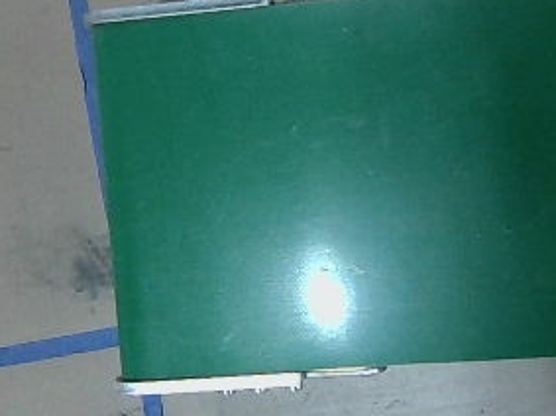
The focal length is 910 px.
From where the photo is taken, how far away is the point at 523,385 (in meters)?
0.424

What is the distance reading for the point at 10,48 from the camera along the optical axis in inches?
18.90

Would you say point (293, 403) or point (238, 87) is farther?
point (293, 403)

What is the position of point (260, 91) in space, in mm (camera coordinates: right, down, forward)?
(-7, -48, 379)

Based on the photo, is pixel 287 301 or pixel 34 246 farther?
pixel 34 246

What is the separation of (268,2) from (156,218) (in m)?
0.102

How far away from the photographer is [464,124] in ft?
1.187

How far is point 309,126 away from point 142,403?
0.182m

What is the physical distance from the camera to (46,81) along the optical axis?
476mm

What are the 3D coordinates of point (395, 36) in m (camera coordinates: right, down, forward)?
(0.048, -0.070, 0.365)

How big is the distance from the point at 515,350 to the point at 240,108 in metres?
0.150

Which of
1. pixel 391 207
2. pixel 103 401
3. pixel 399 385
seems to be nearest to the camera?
pixel 391 207

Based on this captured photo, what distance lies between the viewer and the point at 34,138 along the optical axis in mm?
480

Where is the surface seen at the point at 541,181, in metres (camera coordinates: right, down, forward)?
(0.106, -0.010, 0.356)

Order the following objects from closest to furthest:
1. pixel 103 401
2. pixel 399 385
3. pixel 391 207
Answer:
pixel 391 207 → pixel 399 385 → pixel 103 401

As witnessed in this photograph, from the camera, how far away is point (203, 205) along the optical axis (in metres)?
0.388

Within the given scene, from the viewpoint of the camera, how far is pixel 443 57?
362 millimetres

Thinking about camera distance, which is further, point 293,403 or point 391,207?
point 293,403

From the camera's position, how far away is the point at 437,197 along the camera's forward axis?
1.202ft

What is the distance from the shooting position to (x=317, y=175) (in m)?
0.377

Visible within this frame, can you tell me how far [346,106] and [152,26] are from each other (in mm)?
88

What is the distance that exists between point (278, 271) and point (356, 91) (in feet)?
0.268

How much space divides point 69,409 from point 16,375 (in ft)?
0.107
